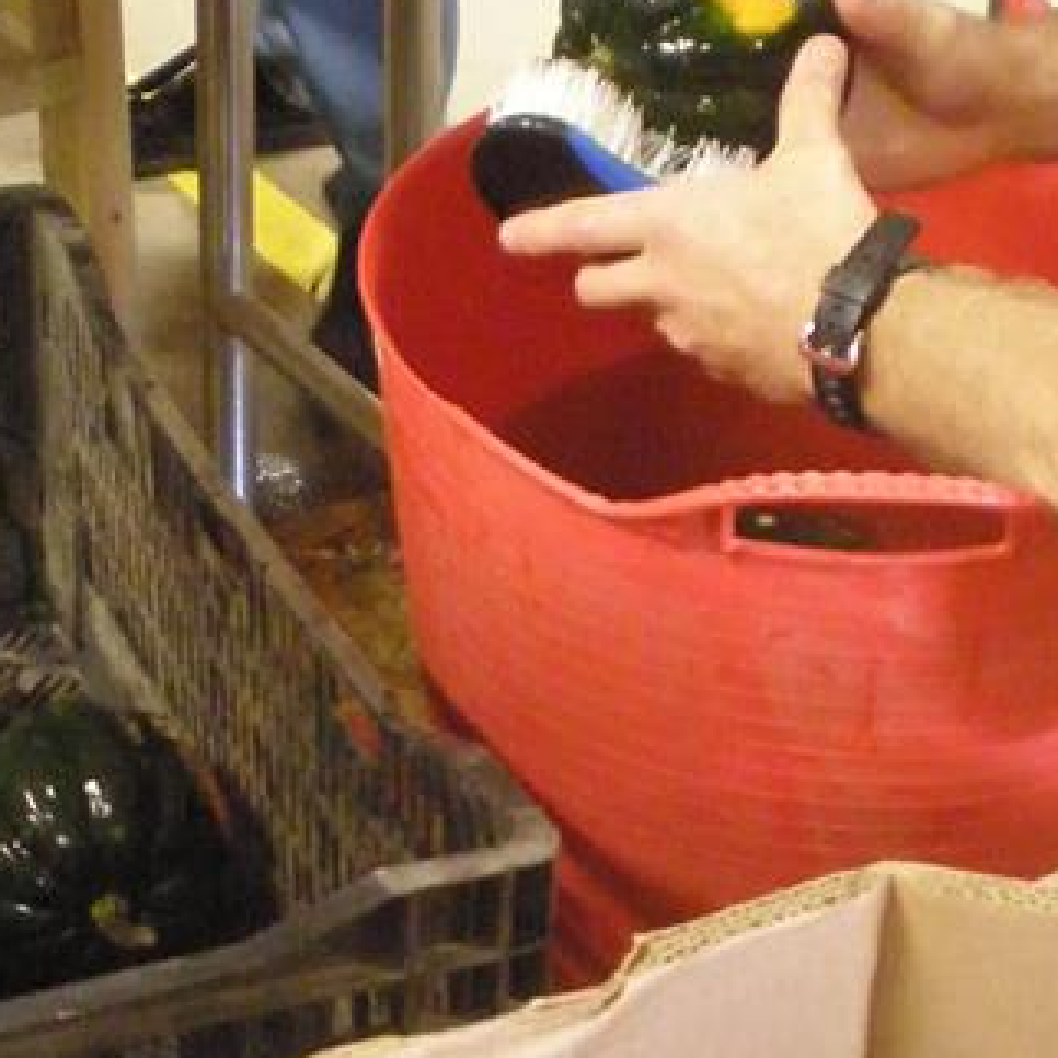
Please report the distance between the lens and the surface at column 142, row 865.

Looks like 194.5 centimetres.

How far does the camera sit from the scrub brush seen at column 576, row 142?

192.1 centimetres.

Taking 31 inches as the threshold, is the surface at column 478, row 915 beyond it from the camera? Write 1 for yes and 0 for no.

1

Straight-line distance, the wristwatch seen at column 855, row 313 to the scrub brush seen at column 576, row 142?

Best guess: 19.1 centimetres.

